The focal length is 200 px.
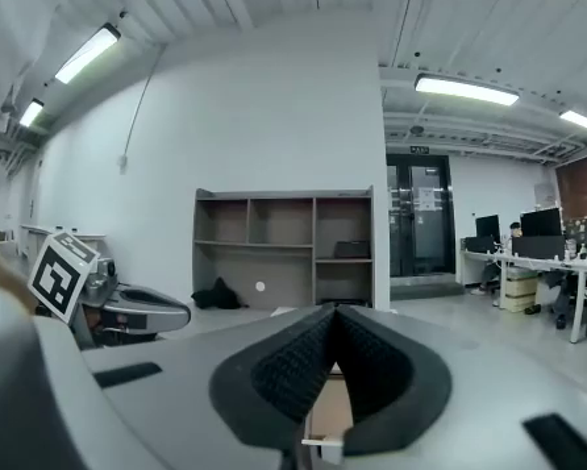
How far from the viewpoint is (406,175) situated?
327.6cm

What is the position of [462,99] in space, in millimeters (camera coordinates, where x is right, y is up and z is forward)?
(2163, 1778, 1638)

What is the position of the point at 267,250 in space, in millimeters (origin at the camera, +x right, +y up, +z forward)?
(-133, -82, 1049)

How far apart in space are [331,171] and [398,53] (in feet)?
5.730

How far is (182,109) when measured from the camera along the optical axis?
4.062ft

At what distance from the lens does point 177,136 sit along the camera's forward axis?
1.233m

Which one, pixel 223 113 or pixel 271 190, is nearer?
pixel 271 190

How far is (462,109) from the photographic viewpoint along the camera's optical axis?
1.844 meters

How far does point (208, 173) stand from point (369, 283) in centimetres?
108.4

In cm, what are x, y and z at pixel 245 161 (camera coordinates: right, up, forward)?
(-28.2, 40.8, 108.8)

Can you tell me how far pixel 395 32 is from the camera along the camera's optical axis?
1.095 meters

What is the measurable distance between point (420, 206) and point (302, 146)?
3216mm

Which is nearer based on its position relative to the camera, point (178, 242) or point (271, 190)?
point (271, 190)

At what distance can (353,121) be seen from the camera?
0.937 metres

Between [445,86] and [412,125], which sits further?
[412,125]

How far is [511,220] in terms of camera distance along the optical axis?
2.555 metres

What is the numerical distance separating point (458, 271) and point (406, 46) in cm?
374.0

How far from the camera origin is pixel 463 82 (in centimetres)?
103.1

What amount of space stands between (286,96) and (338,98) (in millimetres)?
319

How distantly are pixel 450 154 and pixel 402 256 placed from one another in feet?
7.608

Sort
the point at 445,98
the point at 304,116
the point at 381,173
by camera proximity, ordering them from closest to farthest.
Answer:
the point at 381,173, the point at 304,116, the point at 445,98

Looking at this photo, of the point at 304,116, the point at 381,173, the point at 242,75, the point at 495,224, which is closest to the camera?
the point at 381,173

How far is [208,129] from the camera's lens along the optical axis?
1164mm
